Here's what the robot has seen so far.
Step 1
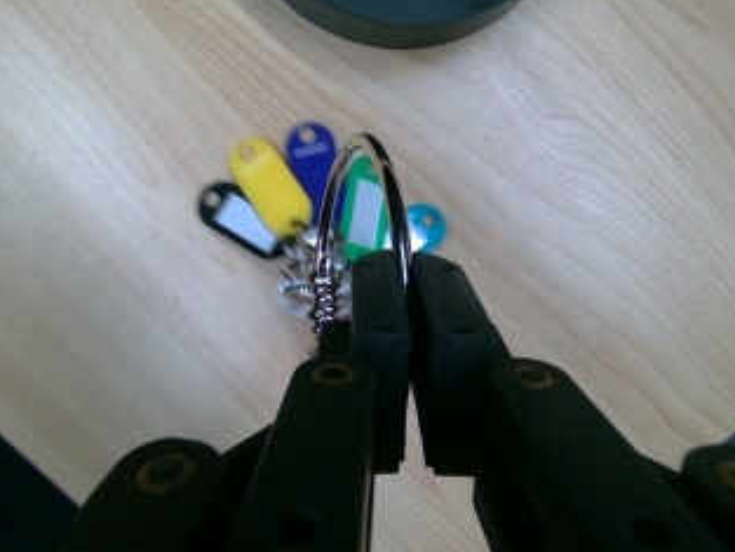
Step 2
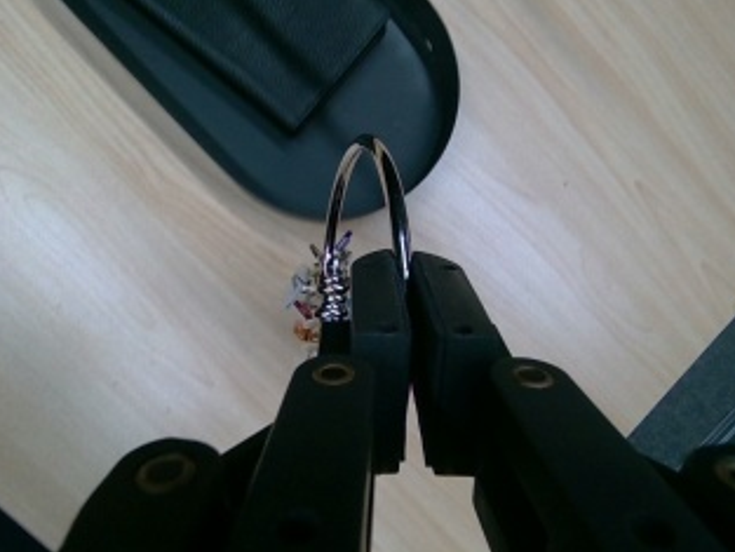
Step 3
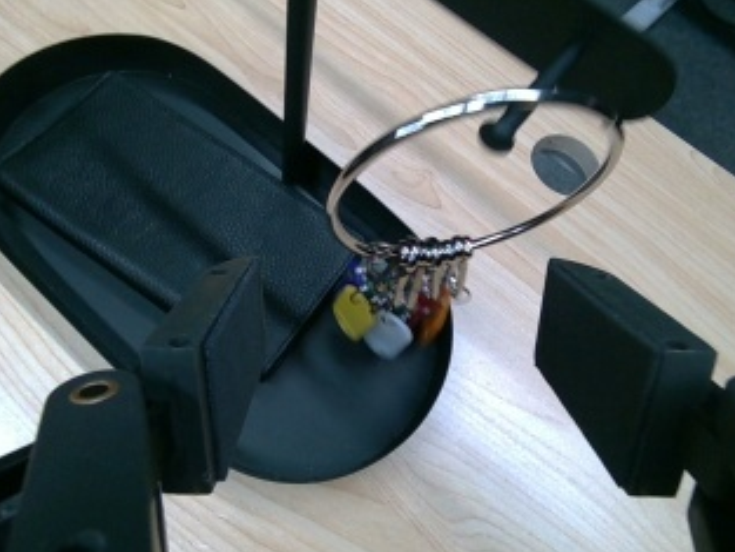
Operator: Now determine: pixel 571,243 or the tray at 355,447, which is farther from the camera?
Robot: pixel 571,243
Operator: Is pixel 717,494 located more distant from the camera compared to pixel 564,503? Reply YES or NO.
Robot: NO
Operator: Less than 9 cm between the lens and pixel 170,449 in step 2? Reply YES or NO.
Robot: YES
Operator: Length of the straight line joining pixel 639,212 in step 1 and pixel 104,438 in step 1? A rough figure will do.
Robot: 27 cm
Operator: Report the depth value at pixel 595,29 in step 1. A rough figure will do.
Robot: 23 cm
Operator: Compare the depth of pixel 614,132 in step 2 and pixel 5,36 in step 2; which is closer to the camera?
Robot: pixel 5,36 in step 2
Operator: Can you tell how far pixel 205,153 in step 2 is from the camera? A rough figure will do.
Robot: 31 cm
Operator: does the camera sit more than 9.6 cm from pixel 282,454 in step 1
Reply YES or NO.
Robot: NO
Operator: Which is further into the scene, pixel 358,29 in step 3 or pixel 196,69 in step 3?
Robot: pixel 358,29 in step 3
